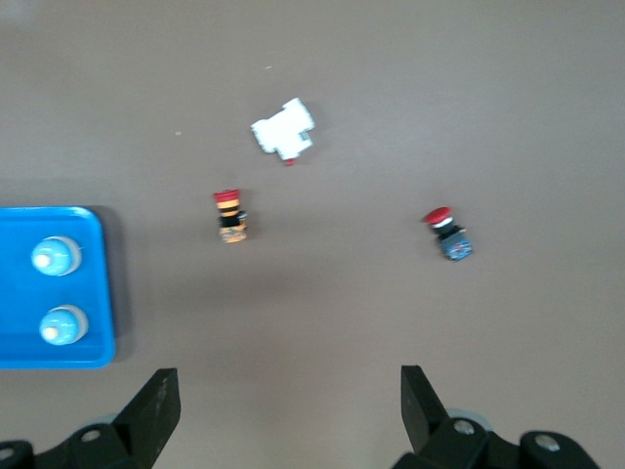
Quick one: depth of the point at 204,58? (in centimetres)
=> 55.3 cm.
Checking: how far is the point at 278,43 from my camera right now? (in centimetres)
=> 54.6 cm.
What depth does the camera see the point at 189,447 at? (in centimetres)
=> 66.2 cm.
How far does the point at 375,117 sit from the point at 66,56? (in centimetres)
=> 47.1 cm.
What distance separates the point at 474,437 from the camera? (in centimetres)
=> 9.9 cm.
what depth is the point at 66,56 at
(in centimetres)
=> 56.1 cm.
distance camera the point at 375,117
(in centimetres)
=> 55.7 cm.
